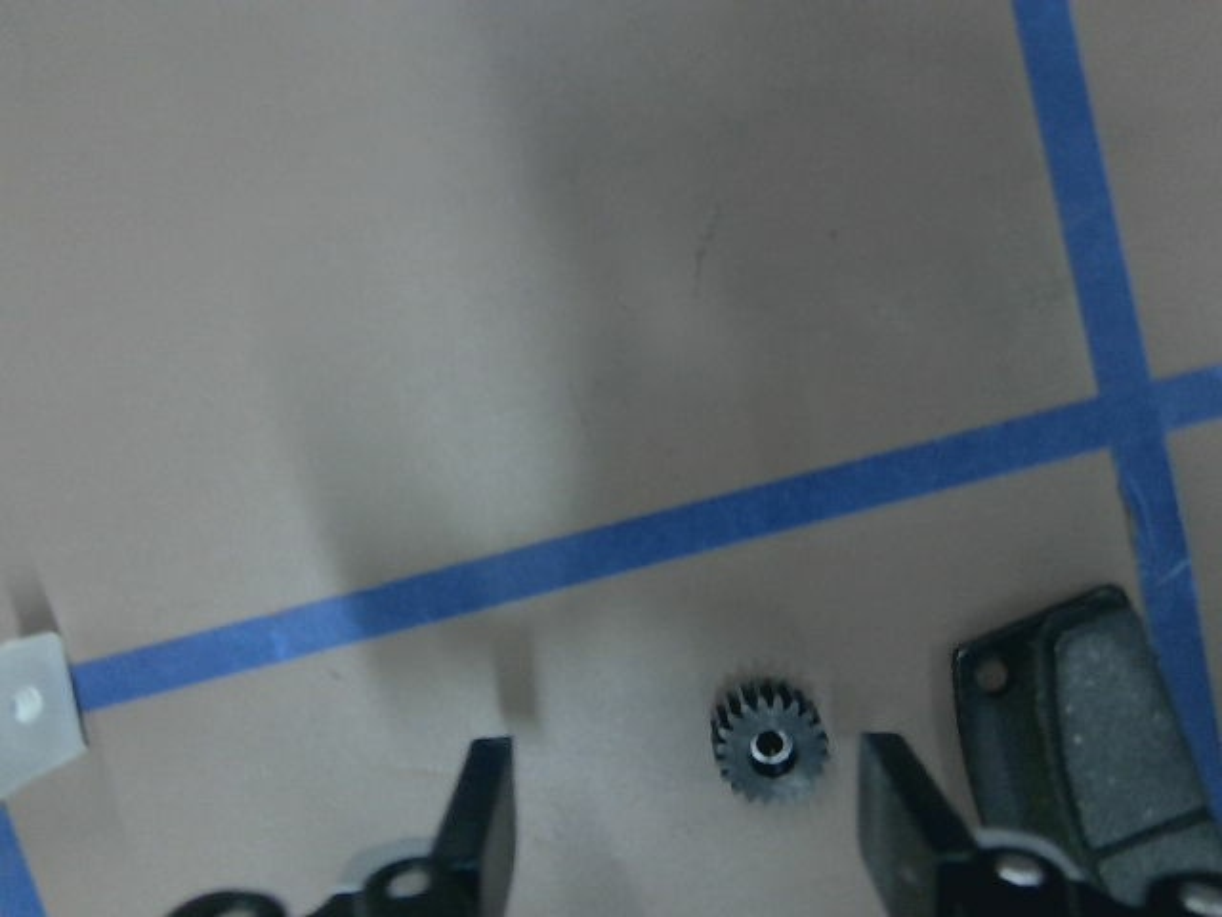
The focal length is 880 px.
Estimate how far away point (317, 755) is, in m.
0.178
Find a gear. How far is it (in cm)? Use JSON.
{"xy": [770, 740], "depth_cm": 17.2}
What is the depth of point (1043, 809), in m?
0.171
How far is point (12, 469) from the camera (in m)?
0.172
